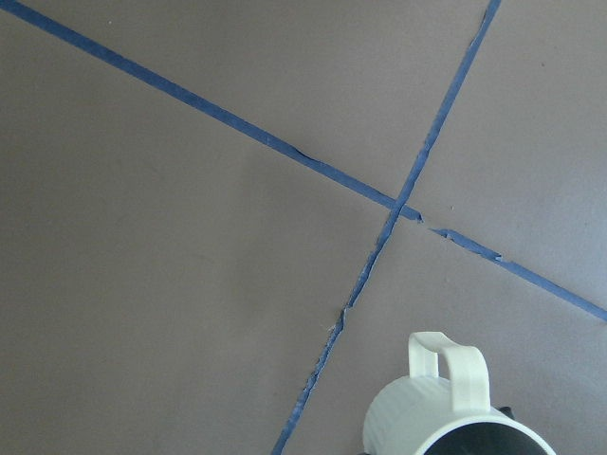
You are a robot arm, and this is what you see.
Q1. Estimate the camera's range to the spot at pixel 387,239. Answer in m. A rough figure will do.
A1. 0.41 m

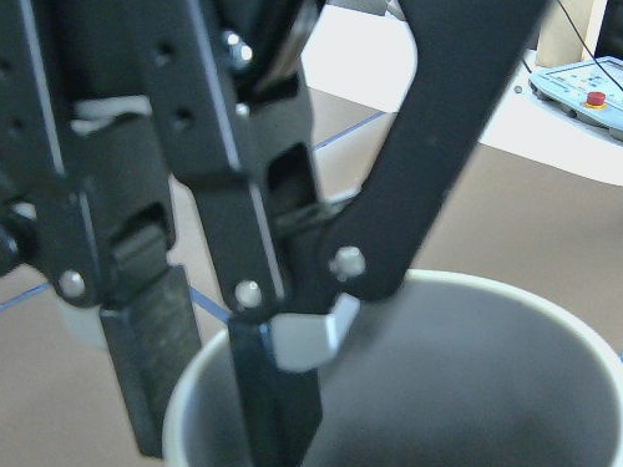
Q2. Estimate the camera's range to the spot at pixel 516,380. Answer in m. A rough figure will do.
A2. 0.13 m

